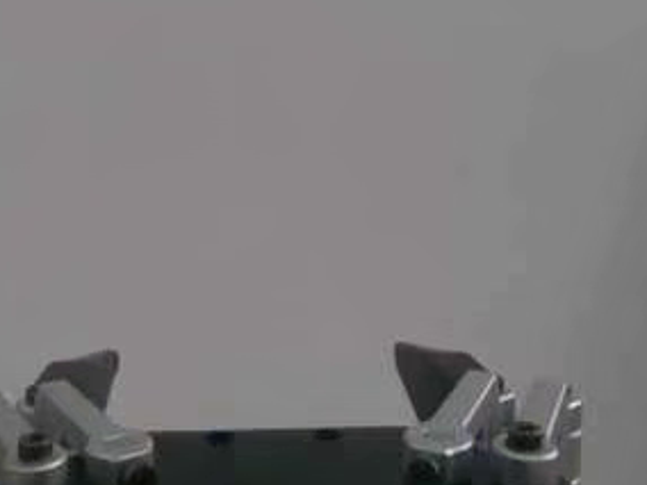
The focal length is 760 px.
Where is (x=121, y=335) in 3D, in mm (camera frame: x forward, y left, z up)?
(590, 161, -74)

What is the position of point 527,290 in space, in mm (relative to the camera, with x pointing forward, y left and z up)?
(659, -169, -39)

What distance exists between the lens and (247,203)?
0.617m

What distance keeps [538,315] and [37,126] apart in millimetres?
443

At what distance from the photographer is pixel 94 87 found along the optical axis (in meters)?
0.595

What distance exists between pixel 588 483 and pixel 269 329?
0.957ft

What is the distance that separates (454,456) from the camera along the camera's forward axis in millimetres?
154

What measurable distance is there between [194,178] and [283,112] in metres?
0.093

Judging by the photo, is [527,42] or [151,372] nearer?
[151,372]

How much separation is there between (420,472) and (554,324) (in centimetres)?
53.7

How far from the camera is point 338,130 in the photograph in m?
0.637

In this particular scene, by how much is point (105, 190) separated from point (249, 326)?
0.523 ft

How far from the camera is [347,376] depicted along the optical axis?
62.4 cm

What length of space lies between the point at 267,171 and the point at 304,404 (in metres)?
0.190

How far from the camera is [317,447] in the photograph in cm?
16.5

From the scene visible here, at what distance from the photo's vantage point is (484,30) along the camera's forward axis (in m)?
0.670

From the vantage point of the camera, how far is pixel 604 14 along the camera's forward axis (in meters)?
0.693

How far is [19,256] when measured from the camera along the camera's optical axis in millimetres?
575

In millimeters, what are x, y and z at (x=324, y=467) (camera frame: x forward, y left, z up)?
(156, 0, -45)
